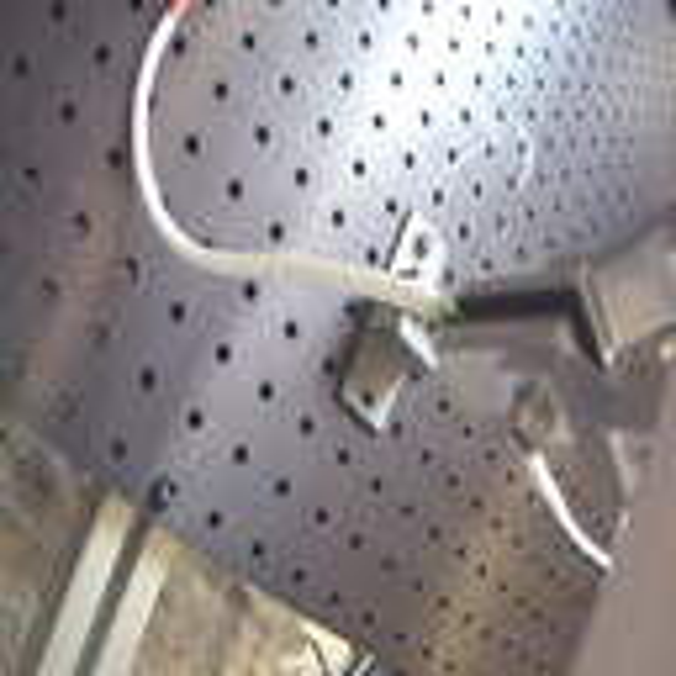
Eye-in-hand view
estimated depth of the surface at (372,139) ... 286 mm
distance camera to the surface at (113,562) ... 234 mm
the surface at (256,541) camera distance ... 250 mm
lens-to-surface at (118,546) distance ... 235 mm
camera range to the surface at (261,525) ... 251 mm
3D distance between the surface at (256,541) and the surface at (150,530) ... 49 mm
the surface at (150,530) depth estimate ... 238 mm
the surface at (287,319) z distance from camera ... 259 mm
